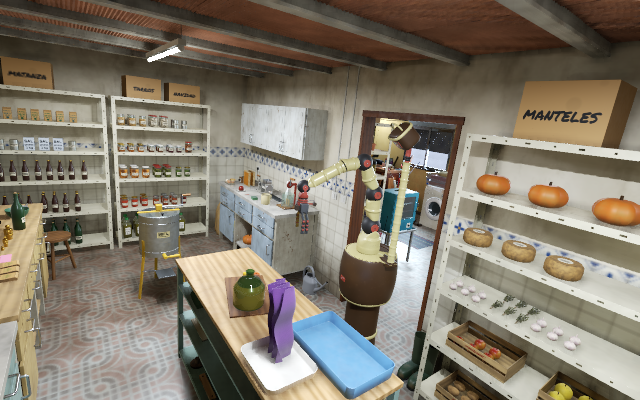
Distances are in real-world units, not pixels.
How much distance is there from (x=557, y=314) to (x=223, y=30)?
272.4 centimetres

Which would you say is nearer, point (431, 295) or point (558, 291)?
point (558, 291)

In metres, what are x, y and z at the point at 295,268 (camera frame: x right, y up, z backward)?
(-0.295, -0.824, -3.977)

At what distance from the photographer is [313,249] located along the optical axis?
4053 mm

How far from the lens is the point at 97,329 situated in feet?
9.48

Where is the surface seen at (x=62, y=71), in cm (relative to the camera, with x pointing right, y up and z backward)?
(-307.9, 153.6, -395.4)

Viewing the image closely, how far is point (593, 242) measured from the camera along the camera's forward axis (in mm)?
1863

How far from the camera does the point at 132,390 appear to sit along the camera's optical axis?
232.5cm

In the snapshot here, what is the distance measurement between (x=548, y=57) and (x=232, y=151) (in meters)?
4.46

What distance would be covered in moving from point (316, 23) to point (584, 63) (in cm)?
152.3

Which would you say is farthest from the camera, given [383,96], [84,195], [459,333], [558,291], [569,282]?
[84,195]

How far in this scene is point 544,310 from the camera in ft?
6.84

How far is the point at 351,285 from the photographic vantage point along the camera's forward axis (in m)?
2.19

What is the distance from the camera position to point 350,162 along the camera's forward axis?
6.696 feet

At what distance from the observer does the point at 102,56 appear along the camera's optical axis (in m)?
4.14

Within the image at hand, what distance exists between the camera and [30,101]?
12.652 ft

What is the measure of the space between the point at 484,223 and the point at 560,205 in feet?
2.03

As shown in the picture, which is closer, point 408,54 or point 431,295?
point 408,54

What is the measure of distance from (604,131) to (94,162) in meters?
5.16

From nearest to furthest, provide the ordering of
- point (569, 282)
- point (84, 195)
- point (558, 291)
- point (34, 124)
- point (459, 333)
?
point (569, 282) < point (558, 291) < point (459, 333) < point (34, 124) < point (84, 195)

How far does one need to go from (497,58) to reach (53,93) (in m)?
4.72

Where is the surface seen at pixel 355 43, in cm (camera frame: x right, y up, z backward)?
(25.1, 110.8, -234.0)

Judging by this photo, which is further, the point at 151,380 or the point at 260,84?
the point at 260,84
